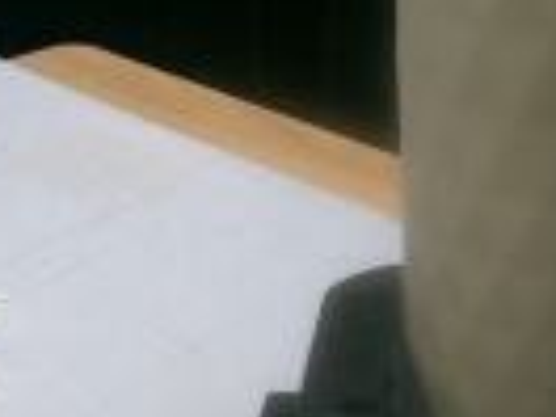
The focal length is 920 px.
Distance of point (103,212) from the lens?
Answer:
~20.0 inches
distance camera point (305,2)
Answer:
~63.4 inches
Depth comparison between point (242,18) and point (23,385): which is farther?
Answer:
point (242,18)
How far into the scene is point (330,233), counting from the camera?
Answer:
~19.2 inches
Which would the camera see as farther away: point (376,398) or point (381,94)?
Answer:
point (381,94)
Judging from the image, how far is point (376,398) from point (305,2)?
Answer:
~62.1 inches
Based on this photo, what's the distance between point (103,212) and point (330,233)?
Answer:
~4.8 inches
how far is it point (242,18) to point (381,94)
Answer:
~11.0 inches
